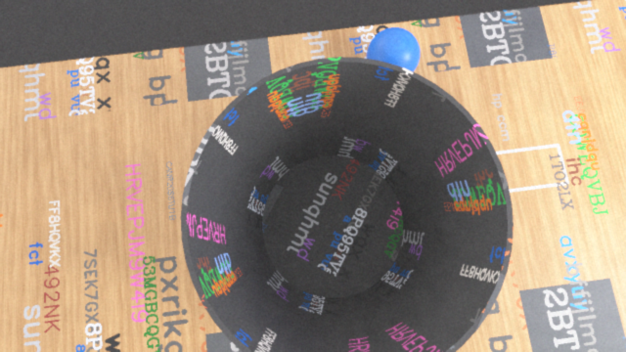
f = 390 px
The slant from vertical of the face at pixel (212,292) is 5 deg.
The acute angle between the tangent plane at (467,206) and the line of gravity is 9 deg.
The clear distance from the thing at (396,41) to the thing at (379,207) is 0.06 m.
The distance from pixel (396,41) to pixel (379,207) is 0.13 m.
